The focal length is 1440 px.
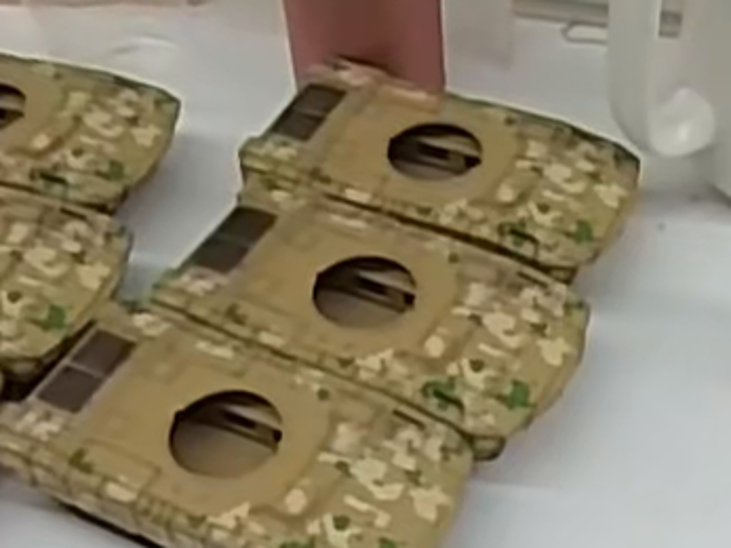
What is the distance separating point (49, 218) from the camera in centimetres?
36.7

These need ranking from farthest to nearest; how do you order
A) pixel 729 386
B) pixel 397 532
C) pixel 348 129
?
pixel 348 129, pixel 729 386, pixel 397 532

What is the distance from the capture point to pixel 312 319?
33.4 centimetres

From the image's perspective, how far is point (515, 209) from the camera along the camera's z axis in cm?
35.6

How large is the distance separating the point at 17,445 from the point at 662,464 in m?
0.14

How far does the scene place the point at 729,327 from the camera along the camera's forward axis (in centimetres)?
33.9

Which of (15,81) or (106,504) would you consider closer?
(106,504)

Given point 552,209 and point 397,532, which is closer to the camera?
point 397,532

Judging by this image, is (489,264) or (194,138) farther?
(194,138)

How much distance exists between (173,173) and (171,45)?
0.186 feet

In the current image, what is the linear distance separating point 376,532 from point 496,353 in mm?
54

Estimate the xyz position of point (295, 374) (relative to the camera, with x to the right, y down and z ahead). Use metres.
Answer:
(-0.015, 0.022, 0.322)

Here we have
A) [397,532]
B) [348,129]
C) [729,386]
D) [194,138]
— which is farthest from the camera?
[194,138]

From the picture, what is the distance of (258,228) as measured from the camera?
355 mm

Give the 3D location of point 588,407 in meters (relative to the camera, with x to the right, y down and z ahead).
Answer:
(0.052, 0.031, 0.330)

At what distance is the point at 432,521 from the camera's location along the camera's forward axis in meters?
0.29

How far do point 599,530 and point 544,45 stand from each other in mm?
183

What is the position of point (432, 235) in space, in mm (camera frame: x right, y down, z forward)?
(16, -10, 351)

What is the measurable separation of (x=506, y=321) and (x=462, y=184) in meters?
0.05

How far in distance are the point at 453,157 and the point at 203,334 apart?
0.310ft

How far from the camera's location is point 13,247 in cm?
35.8

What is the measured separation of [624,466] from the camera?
12.69 inches

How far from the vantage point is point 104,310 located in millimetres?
342
